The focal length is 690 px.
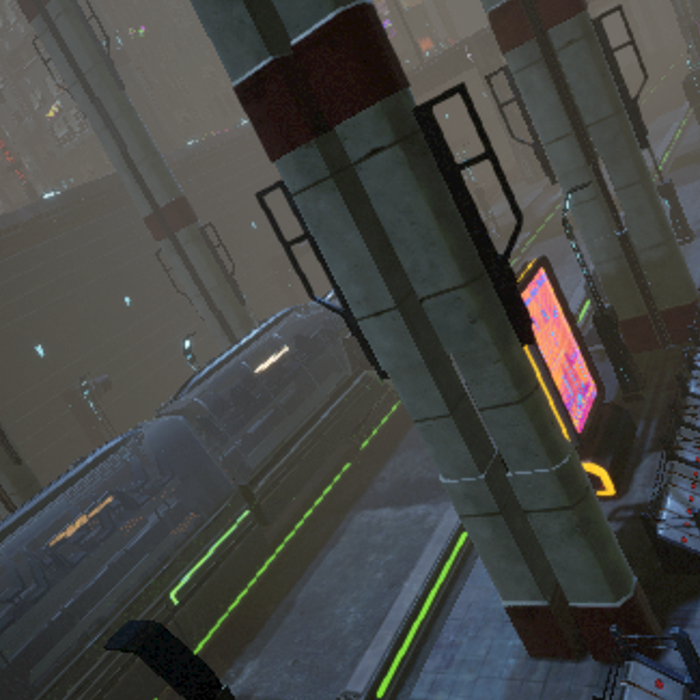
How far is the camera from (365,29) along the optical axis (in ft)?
26.6

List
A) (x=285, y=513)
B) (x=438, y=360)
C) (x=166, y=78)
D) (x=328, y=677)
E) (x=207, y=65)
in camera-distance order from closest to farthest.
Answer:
1. (x=438, y=360)
2. (x=328, y=677)
3. (x=285, y=513)
4. (x=166, y=78)
5. (x=207, y=65)

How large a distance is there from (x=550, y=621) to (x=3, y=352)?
29767mm

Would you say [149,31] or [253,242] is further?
[149,31]

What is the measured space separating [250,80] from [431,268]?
3.43 meters

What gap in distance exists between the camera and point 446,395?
1018cm

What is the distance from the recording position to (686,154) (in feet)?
128

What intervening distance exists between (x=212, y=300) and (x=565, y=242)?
21.2m

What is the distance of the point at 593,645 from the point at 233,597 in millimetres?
10535

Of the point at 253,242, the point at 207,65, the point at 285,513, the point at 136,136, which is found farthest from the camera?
the point at 207,65

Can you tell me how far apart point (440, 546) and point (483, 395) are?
26.4 ft

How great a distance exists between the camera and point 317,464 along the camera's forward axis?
21.8 m

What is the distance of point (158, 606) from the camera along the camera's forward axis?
16.6m

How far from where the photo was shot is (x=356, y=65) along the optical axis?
8185 millimetres

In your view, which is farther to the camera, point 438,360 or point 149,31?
point 149,31

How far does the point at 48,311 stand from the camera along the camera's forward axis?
3488 centimetres

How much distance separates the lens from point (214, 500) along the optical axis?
19808 mm

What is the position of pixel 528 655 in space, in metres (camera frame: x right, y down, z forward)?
(3.04, 5.19, 11.85)

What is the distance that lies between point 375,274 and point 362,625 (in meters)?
10.4

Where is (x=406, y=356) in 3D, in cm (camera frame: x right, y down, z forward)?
(81, 8, 997)

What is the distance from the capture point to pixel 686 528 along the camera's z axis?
472 inches

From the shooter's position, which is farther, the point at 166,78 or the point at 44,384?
the point at 166,78

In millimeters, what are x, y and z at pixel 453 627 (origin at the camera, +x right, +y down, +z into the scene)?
(1986, 5315, 13355)
